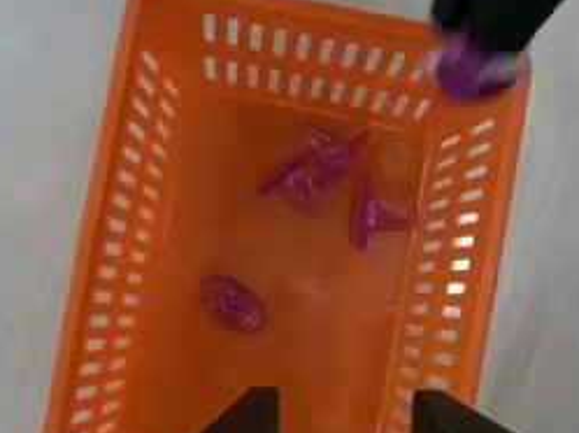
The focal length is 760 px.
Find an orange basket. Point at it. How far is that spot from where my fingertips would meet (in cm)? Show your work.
Where the fingertips would meet: pixel (350, 424), depth ~ 11.0 cm
Orange basket: pixel (252, 66), depth ~ 23.9 cm
Ahead = object depth - fingertip depth = 23.9 - 11.0 = 12.9 cm
Right of the fingertips ~ -1.9 cm
Down from the fingertips ~ -9.1 cm
Straight-line distance = sqrt(ahead**2 + right**2 + down**2) = sqrt(12.9**2 + (-1.9)**2 + (-9.1)**2) = 15.9 cm
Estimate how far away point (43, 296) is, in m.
0.260
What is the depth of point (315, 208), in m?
0.259
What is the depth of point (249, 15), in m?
0.212
